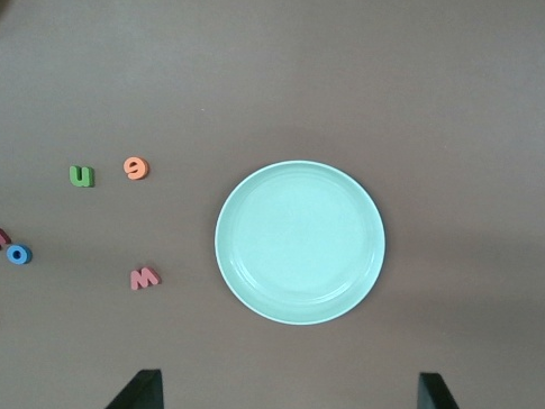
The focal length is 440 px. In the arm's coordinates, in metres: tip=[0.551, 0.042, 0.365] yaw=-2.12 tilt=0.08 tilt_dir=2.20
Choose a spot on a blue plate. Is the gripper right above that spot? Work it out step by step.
Blue plate: at (299, 230)
Going straight down, the gripper lands at: (320, 216)
Error right in the picture ~ -0.025 m
Error up in the picture ~ -0.018 m
Picture right, in the arm's axes = (cos(yaw), sin(yaw)) = (cos(-2.12), sin(-2.12)) = (-0.522, -0.853)
Picture up, in the arm's axes = (-sin(yaw), cos(yaw)) = (0.853, -0.522)
Move = error right * picture right + error up * picture up = -0.025 * (-0.522, -0.853) + (-0.018) * (0.853, -0.522) = (-0.002, 0.031) m
New position = tip + move = (0.551, 0.042) + (-0.002, 0.031) = (0.549, 0.073) m
Length of the move = sqrt((-0.002)**2 + 0.031**2) = 0.031 m
Lined up (within 0.02 m)? 0.031 >= 0.02, so no
